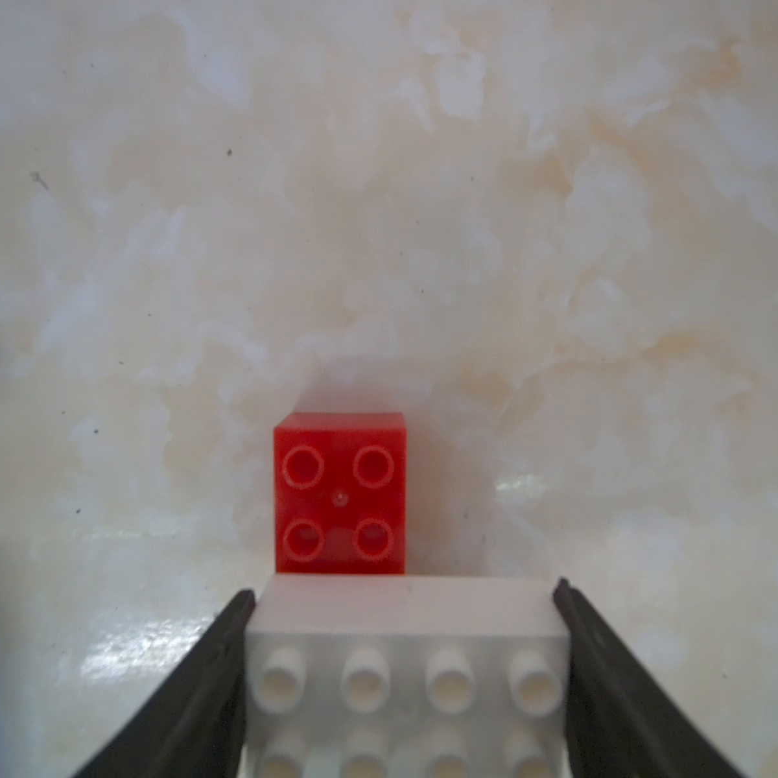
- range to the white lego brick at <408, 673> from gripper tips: 2.2 cm
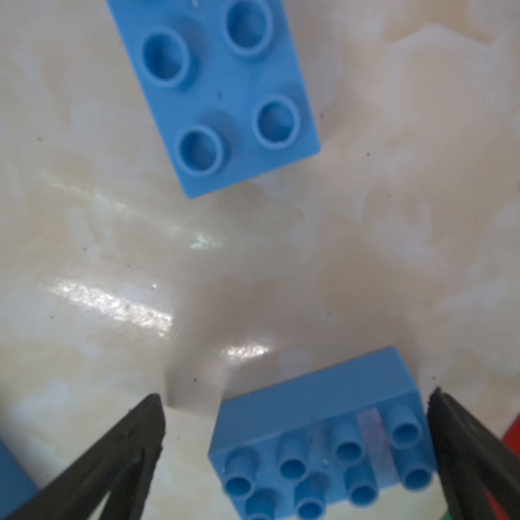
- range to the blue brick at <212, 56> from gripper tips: 9.7 cm
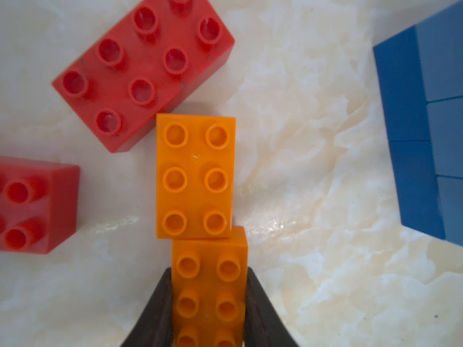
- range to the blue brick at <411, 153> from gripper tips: 11.5 cm
